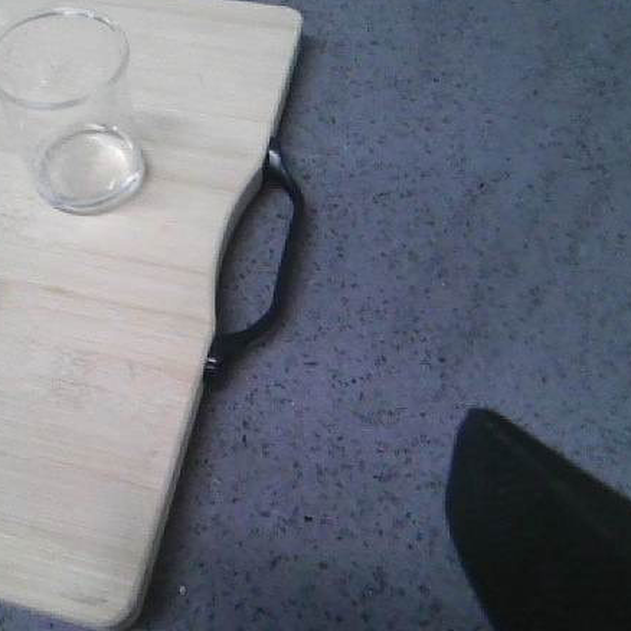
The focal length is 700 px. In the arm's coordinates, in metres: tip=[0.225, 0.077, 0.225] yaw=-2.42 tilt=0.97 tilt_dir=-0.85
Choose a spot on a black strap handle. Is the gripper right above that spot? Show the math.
Black strap handle: pixel (226, 346)
Going straight down, the gripper lands at: (226, 597)
Error right in the image ≈ 0.003 m
Error up in the image ≈ 0.076 m
Image right, in the arm's axes = (cos(yaw), sin(yaw)) = (cos(-2.42), sin(-2.42)) = (-0.751, -0.661)
Image up, in the arm's axes = (-sin(yaw), cos(yaw)) = (0.661, -0.751)
Move = error right × image right + error up × image up = 0.003 × (-0.751, -0.661) + 0.076 × (0.661, -0.751) = (0.048, -0.059) m
Target = tip + move = (0.225, 0.077) + (0.048, -0.059) = (0.273, 0.018) m
Length of the move = √(0.048² + (-0.059)²) = 0.076 m
Lined up (within 0.02 m)? 0.076 ≥ 0.02, so no
